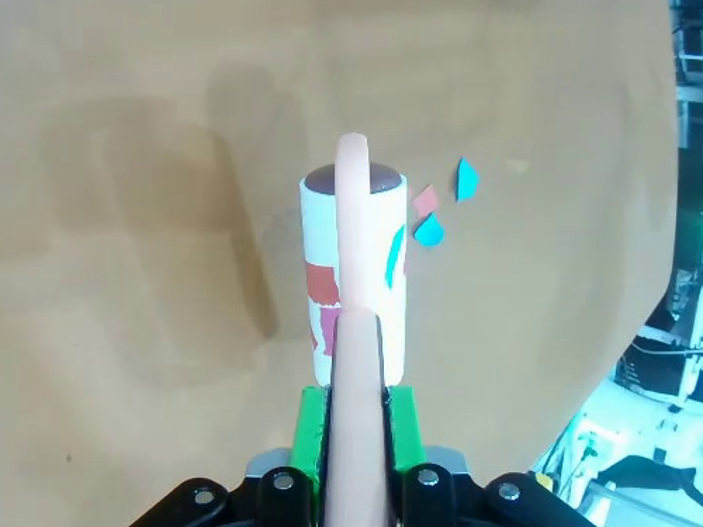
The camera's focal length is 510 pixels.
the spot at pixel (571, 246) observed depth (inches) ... 20
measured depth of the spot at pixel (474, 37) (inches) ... 14
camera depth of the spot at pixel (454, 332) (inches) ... 15
